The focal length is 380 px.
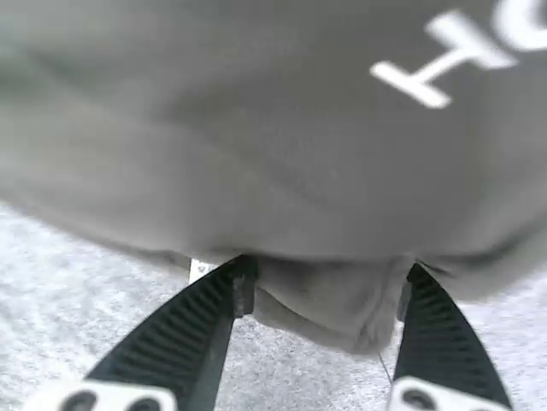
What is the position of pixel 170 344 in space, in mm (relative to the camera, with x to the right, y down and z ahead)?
(-25, 32, 88)

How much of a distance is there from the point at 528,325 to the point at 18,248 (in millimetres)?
256

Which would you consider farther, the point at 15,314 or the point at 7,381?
the point at 7,381

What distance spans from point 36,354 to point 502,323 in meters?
0.258

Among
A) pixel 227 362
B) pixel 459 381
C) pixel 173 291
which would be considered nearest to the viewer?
pixel 459 381

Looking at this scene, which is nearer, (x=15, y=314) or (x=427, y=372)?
(x=427, y=372)

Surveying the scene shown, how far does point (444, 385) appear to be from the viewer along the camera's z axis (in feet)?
0.250

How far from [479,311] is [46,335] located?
0.231m

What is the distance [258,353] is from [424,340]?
0.473 feet

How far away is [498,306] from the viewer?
7.61 inches

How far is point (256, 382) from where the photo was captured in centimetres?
23.1

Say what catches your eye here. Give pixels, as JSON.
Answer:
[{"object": "dark olive shirt", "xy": [273, 153]}]

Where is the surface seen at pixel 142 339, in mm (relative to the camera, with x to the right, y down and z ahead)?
(-32, 30, 88)

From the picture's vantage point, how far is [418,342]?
0.090m

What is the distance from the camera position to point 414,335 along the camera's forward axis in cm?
9.3

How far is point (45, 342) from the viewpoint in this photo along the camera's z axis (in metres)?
0.217

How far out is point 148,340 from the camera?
88 mm

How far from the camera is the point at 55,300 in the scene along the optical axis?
0.199 meters
